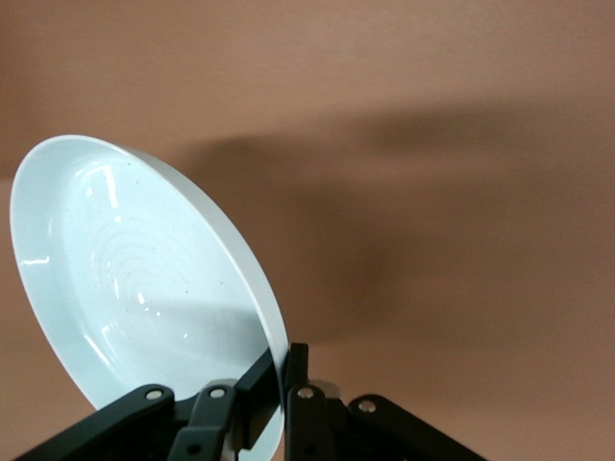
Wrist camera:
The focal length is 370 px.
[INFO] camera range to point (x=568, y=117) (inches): 9.2
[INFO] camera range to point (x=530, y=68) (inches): 9.0
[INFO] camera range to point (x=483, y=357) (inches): 12.2
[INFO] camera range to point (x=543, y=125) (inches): 9.4
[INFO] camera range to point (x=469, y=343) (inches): 12.1
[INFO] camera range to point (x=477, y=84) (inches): 9.3
